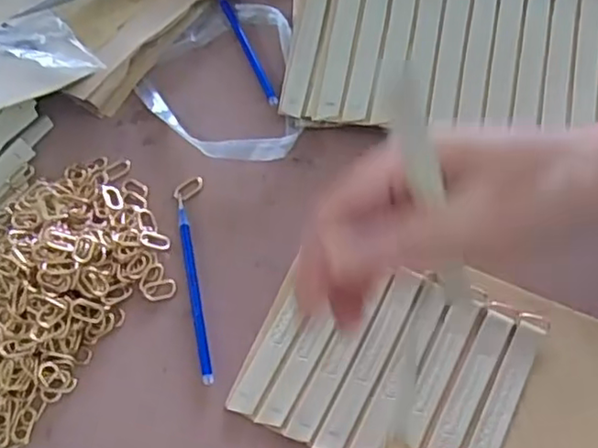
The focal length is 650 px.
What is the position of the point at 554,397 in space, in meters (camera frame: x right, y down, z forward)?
(0.122, 0.083, 0.310)

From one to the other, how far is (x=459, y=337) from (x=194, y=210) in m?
0.161

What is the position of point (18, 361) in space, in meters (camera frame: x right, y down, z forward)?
(-0.142, 0.070, 0.328)

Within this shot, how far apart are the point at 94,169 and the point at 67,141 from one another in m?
0.031

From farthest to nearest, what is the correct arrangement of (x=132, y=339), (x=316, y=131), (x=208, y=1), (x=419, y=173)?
(x=208, y=1)
(x=316, y=131)
(x=132, y=339)
(x=419, y=173)

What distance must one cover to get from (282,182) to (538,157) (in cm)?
16.8

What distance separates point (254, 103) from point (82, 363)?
18.1cm

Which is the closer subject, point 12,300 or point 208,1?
point 12,300

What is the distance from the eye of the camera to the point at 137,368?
33.3 cm

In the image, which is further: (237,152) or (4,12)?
(4,12)

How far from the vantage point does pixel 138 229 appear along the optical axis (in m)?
0.361

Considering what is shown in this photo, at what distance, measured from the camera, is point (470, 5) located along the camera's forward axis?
1.248 feet

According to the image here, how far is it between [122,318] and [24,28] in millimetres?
198

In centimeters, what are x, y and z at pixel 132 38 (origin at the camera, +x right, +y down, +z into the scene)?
(-10.6, -11.8, 41.4)

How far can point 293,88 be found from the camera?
0.385 metres

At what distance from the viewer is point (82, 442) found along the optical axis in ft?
1.048

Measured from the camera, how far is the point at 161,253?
1.171ft

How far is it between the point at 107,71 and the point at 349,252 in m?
0.235

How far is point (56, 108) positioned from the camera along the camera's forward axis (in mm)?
402

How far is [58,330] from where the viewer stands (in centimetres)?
33.1

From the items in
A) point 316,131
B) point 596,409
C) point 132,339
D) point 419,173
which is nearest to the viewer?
point 419,173

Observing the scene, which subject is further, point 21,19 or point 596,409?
point 21,19

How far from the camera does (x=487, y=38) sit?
38.5 centimetres
